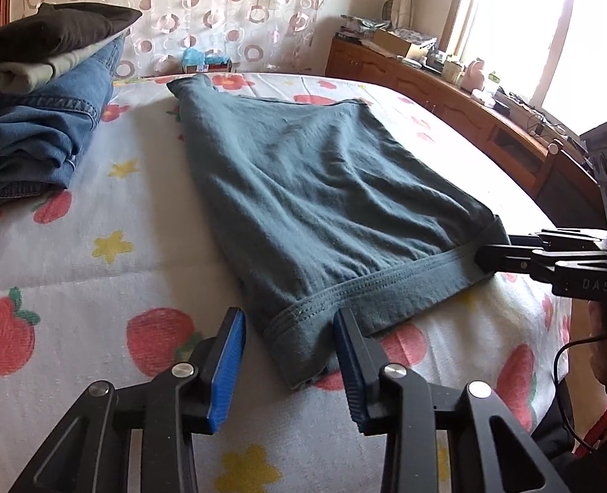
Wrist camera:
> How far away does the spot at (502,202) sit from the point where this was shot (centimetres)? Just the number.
28.1
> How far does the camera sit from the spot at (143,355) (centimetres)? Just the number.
9.9
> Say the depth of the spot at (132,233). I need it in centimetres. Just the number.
13.9
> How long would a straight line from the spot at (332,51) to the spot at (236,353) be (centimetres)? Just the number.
229.4
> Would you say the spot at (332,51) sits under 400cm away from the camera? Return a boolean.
true
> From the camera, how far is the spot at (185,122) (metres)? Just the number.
0.207
